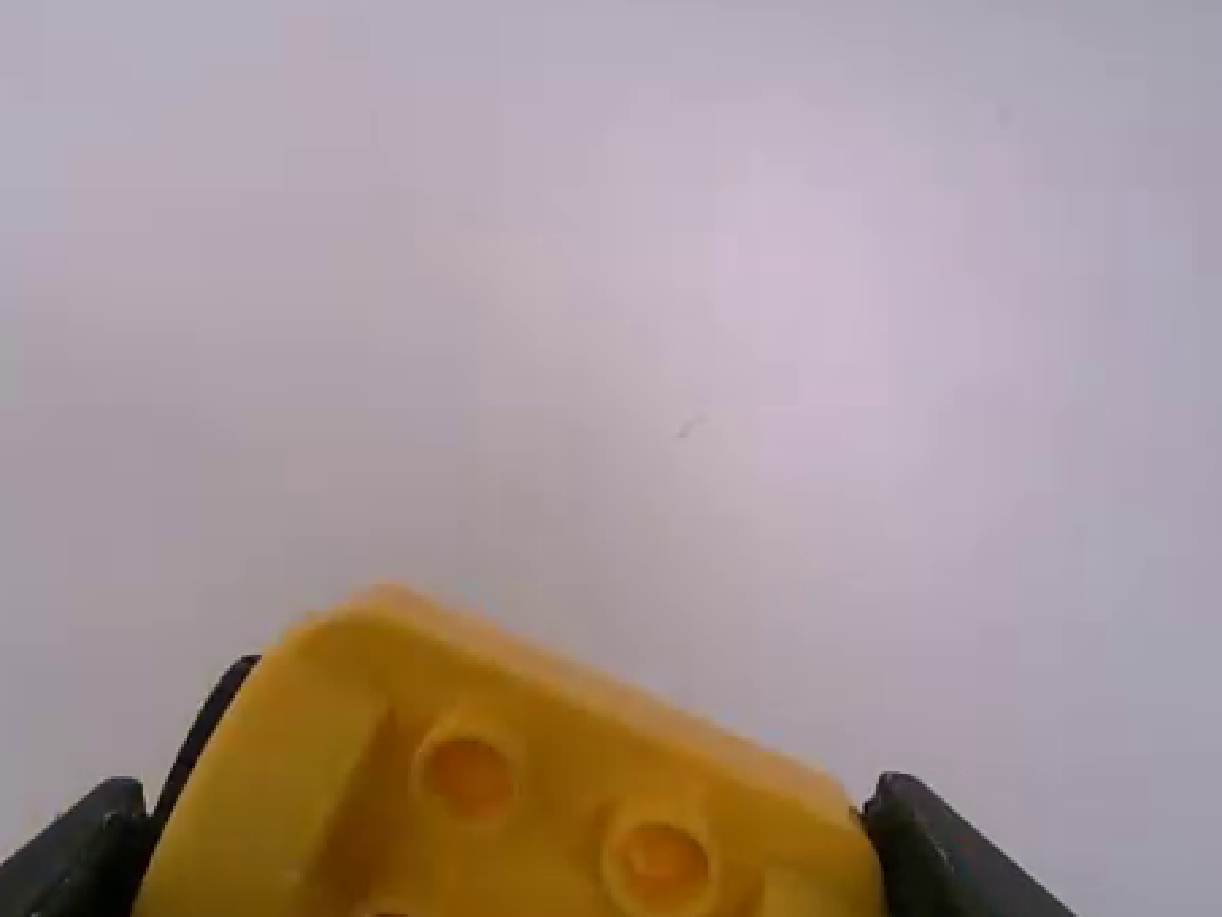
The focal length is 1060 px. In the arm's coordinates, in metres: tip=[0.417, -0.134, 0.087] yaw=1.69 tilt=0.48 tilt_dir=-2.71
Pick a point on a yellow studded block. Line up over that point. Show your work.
Yellow studded block: at (512, 880)
Where the gripper would land: (485, 842)
Error right in the picture ≈ 0.004 m
Error up in the picture ≈ 0.001 m
Picture right, in the arm's axes = (cos(yaw), sin(yaw)) = (cos(1.69), sin(1.69)) = (-0.119, 0.993)
Picture up, in the arm's axes = (-sin(yaw), cos(yaw)) = (-0.993, -0.119)
Move = error right × picture right + error up × picture up = 0.004 × (-0.119, 0.993) + 0.001 × (-0.993, -0.119) = (-0.001, 0.004) m
New position = tip + move = (0.417, -0.134) + (-0.001, 0.004) = (0.416, -0.130) m
Distance to move = √((-0.001)² + 0.004²) = 0.004 m
Lined up before the move (within 0.02 m)? 0.004 < 0.02, so yes
